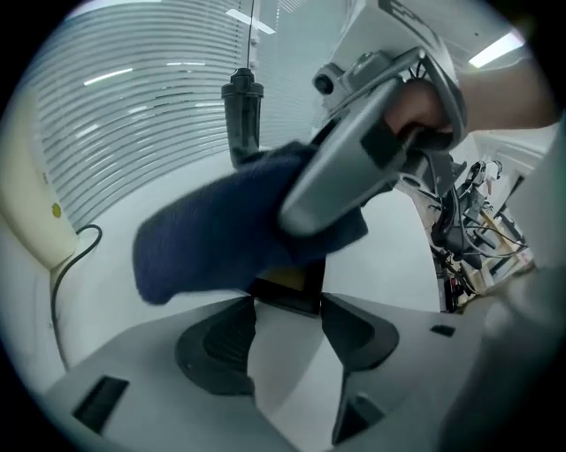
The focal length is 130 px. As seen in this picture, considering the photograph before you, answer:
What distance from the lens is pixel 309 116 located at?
72.4cm

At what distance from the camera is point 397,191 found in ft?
1.053

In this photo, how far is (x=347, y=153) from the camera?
0.201 feet

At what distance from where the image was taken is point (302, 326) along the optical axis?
9.4 centimetres

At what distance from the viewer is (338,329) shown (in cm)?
7.1

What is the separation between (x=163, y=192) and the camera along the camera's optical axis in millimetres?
224

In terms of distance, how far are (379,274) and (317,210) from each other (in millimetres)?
123

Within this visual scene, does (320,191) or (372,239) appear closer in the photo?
(320,191)

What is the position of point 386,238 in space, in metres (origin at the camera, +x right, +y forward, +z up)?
(0.158, 0.175, -0.018)

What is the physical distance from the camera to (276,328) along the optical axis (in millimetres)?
92

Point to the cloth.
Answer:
(212,237)

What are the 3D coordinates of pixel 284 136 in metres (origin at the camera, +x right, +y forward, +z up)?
(0.002, 0.643, 0.494)

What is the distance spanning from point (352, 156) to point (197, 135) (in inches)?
18.62

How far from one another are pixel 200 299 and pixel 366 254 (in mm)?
190

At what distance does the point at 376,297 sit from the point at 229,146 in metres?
0.375

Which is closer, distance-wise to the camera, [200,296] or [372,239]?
[200,296]

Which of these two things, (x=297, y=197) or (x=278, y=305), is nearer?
(x=297, y=197)

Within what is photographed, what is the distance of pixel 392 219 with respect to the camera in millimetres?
214
